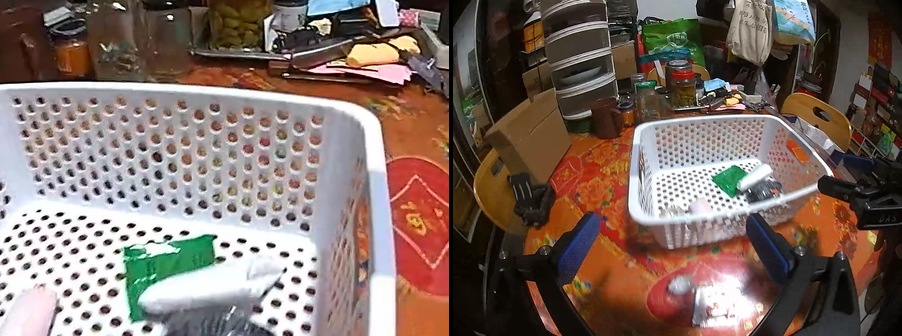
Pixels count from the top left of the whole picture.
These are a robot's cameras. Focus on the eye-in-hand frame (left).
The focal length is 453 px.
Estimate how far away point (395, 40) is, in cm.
55.7
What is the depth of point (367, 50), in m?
0.53
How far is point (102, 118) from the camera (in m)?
0.33
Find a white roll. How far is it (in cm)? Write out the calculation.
Pixel: (210, 284)
Edge pixels: (139, 303), (281, 274)
Apparent span = sqrt((281 - 139)^2 + (303 - 274)^2) = 145 px
True span ≈ 9.3 cm
Distance from the camera = focal length * true span / apparent span = 453 * 9.3 / 145 = 29.1 cm
